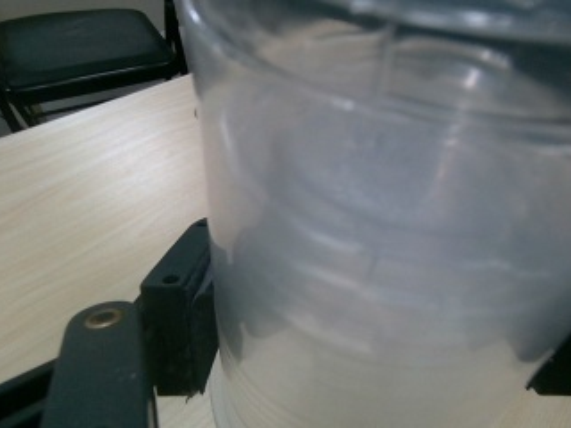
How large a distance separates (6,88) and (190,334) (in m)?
1.027

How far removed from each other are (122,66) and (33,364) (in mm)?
887

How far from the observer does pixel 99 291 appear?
0.796ft

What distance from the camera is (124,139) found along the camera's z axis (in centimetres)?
35.0

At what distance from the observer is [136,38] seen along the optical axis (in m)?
1.027

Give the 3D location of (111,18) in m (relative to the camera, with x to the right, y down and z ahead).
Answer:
(-0.477, -0.540, 1.099)

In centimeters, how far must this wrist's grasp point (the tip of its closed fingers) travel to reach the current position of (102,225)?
22.1

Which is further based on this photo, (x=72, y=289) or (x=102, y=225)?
(x=102, y=225)

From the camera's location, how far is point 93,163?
0.326 m

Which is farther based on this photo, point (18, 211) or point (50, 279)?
point (18, 211)

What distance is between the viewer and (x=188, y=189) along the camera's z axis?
0.307 m

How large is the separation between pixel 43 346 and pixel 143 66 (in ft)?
2.924

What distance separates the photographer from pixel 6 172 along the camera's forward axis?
0.316 m

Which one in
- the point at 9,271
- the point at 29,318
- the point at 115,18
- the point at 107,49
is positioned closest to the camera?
the point at 29,318

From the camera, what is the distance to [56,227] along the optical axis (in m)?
0.278

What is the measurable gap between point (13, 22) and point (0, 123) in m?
0.328

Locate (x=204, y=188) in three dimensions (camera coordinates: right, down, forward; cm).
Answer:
(-6.3, -2.0, 30.9)

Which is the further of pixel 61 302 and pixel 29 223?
pixel 29 223

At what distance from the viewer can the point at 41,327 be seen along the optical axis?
0.744 ft

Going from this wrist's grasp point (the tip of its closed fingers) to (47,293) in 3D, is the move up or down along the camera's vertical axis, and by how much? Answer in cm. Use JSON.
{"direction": "down", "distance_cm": 4.0}

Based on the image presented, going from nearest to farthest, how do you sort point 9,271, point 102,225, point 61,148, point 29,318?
point 29,318
point 9,271
point 102,225
point 61,148

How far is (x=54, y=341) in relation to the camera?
22.1cm

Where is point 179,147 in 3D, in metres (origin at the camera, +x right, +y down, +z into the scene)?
(-0.091, -0.058, 0.344)

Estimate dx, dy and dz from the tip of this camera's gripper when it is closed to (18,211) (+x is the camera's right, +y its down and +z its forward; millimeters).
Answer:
(-207, -9, 175)

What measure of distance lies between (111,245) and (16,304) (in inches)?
2.37

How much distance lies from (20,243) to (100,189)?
0.064 metres
